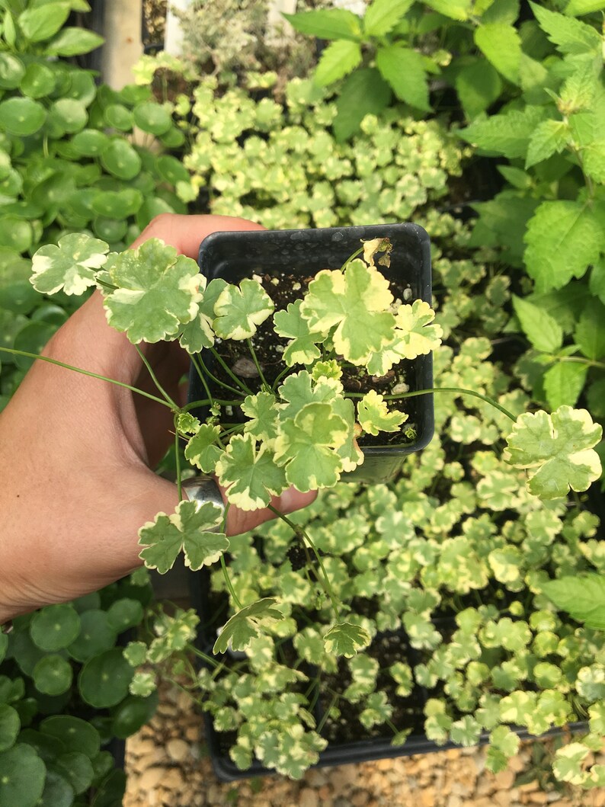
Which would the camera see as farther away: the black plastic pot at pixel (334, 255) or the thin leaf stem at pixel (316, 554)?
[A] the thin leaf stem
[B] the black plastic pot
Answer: [B]
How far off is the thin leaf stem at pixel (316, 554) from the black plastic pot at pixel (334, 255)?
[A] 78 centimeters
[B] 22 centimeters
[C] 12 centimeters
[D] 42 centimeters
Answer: [C]
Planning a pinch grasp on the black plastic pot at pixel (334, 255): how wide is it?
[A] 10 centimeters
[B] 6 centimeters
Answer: [A]
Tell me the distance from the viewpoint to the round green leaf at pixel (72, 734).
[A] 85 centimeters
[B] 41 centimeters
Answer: [B]
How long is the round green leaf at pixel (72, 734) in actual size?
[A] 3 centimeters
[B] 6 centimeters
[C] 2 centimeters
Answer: [A]
